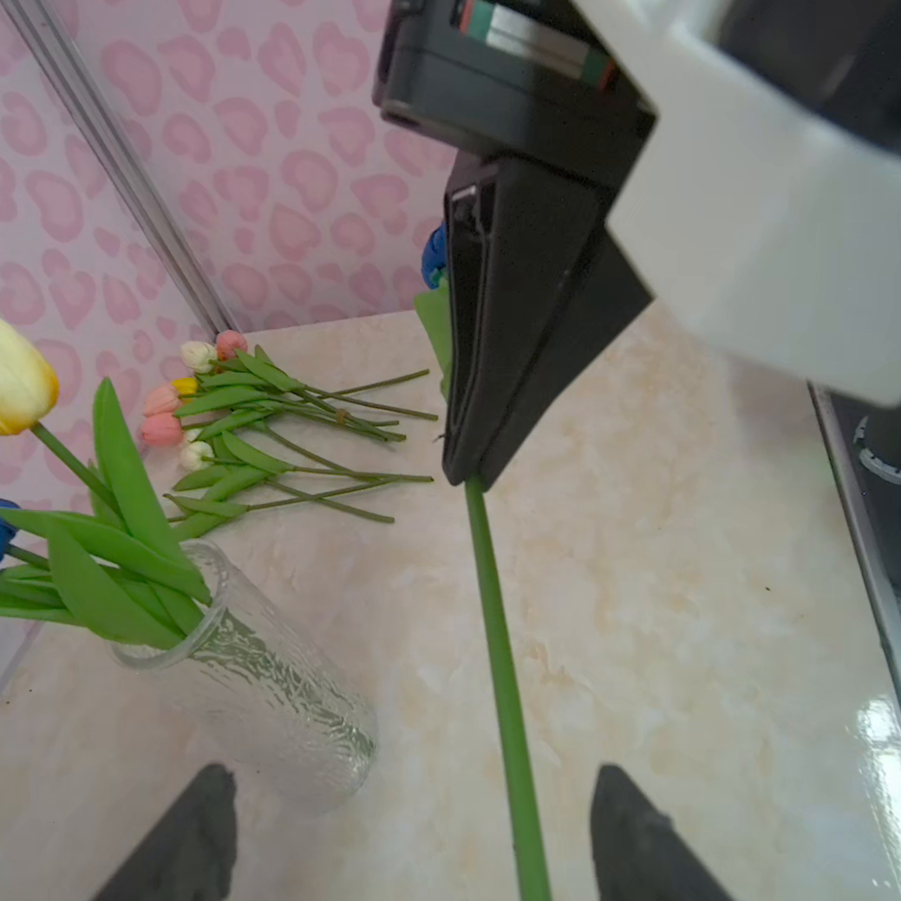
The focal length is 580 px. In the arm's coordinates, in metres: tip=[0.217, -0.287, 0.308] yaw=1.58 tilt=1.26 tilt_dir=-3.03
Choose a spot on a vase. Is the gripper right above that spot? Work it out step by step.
Vase: at (245, 675)
Going straight down, the gripper lands: below the picture
Offset right in the picture ≈ -0.130 m
Offset up in the picture ≈ 0.108 m
Picture right, in the arm's axes = (cos(yaw), sin(yaw)) = (cos(1.58), sin(1.58)) = (-0.009, 1.000)
Picture up, in the arm's axes = (-sin(yaw), cos(yaw)) = (-1.000, -0.009)
Move = offset right * picture right + offset up * picture up = -0.130 * (-0.009, 1.000) + 0.108 * (-1.000, -0.009) = (-0.107, -0.131) m
Goal = tip + move = (0.217, -0.287) + (-0.107, -0.131) = (0.110, -0.418) m
Length of the move = sqrt((-0.107)^2 + (-0.131)^2) = 0.169 m
Lined up (within 0.02 m)? 0.169 >= 0.02, so no
